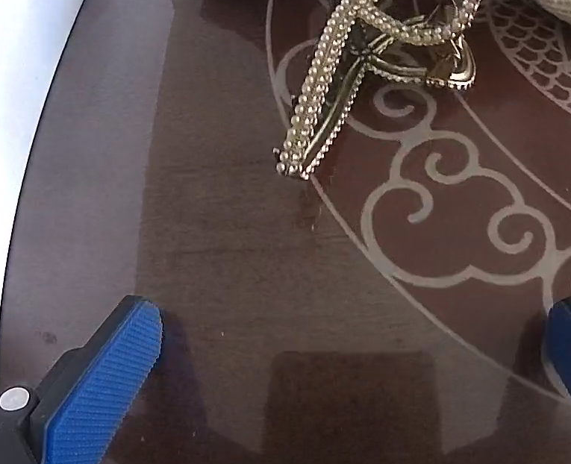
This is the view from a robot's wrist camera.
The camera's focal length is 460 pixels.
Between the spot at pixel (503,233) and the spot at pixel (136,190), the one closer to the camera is the spot at pixel (503,233).
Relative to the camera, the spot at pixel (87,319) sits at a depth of 13 cm.
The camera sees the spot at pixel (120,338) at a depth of 10 cm.
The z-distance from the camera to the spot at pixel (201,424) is 11 cm.
